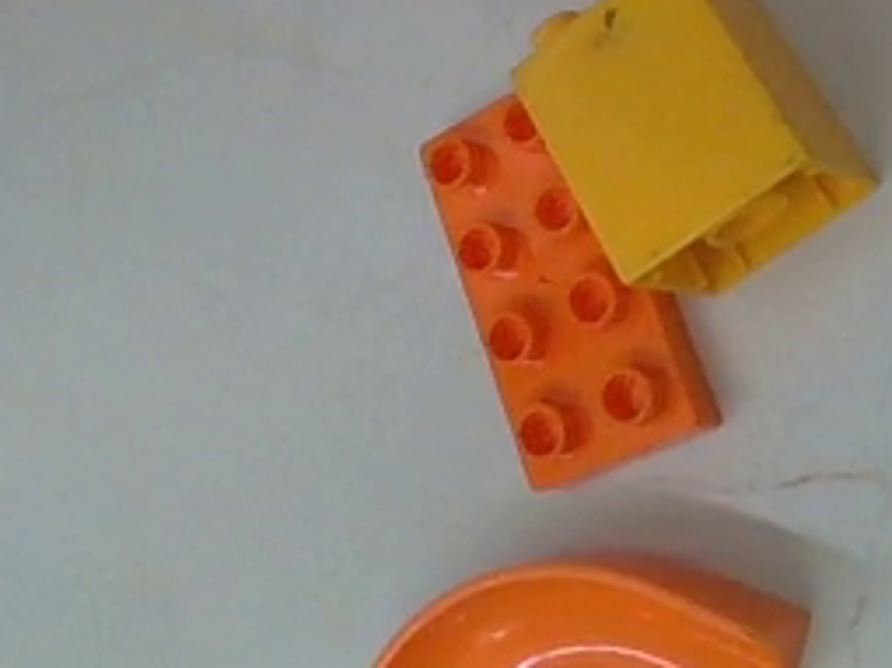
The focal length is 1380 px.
Q: Suppose the yellow brick seen at (687, 120) gets flicked horizontally so it leaves the picture as soon as possible. Does it go right or left?
A: right
Q: If a marble started at the yellow brick seen at (687, 120) and rolled straight toward the right edge of the photo, would it cross the photo's centre line?
A: no
